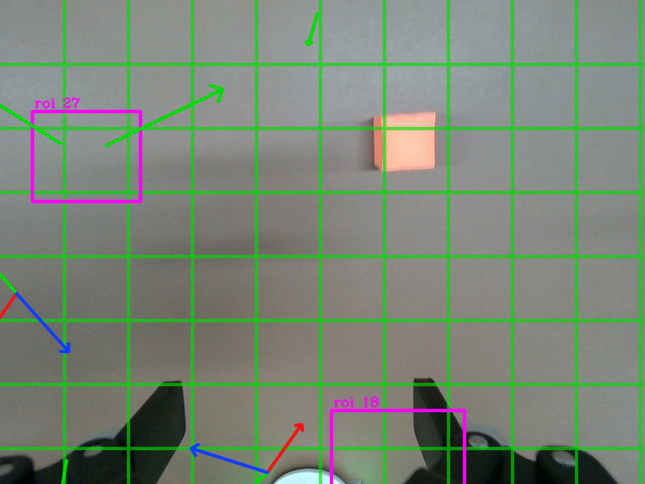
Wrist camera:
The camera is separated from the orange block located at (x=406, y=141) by 44.2 cm.
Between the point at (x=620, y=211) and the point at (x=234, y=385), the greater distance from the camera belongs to the point at (x=234, y=385).
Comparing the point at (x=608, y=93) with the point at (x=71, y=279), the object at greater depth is the point at (x=71, y=279).
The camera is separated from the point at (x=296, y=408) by 62.3 cm.
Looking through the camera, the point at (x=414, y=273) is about 54.9 cm away.
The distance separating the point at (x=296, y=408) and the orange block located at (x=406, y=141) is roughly 44.4 cm.
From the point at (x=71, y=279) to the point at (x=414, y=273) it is 48.8 cm.
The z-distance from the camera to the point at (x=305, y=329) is 57.7 cm.
